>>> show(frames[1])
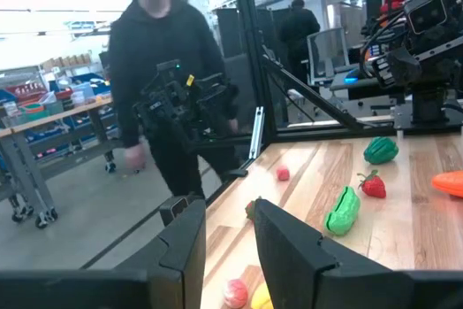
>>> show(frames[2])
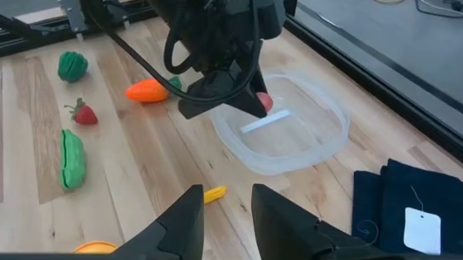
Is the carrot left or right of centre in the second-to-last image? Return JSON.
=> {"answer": "right"}
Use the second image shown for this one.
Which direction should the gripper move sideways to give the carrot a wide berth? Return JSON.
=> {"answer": "right"}
